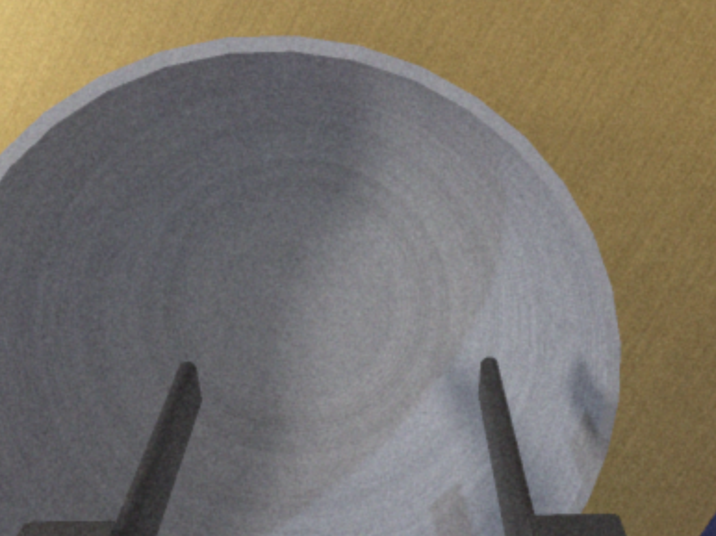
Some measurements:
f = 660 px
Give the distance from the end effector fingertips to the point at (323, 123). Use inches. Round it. 3
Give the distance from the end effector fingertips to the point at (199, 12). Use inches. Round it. 4
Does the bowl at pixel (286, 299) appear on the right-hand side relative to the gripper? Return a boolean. False
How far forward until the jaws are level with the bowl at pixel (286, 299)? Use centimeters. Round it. 6
